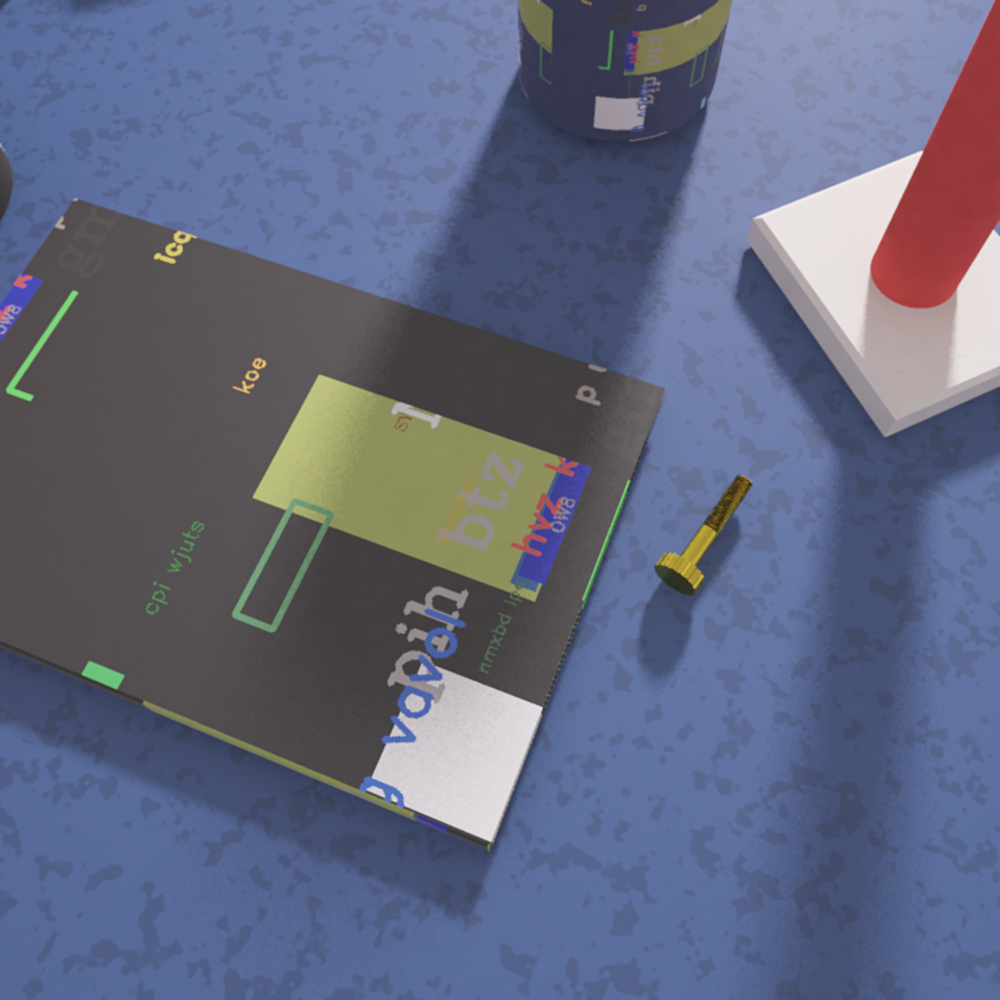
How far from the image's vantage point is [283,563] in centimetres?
31.0

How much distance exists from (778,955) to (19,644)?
22.7 centimetres

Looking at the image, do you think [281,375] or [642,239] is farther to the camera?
[642,239]

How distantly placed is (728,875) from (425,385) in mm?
171

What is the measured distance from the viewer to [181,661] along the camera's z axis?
29.9 cm

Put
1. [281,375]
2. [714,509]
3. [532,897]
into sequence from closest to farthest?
[532,897] < [714,509] < [281,375]

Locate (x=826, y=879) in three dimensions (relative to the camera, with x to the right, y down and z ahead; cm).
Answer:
(8.7, 10.1, 27.8)

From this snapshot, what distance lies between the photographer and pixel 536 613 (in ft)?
0.990

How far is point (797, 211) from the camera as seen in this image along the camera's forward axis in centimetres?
35.2

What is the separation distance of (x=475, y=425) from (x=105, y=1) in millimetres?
254

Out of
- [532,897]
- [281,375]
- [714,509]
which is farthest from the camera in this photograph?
[281,375]

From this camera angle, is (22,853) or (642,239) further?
(642,239)

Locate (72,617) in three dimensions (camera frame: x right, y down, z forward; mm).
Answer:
(-125, 34, 305)

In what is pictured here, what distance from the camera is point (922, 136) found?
15.10 inches

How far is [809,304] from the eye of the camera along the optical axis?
341mm

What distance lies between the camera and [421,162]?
38.5 cm

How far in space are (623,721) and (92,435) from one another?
187mm

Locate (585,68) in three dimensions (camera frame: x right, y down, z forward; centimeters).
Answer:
(2.9, -14.6, 35.2)

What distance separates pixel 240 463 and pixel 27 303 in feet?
0.327

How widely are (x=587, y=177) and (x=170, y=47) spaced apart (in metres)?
0.176

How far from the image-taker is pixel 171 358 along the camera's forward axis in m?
0.341

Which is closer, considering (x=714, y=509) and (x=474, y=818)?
(x=474, y=818)

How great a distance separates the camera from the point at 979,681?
29.9 cm
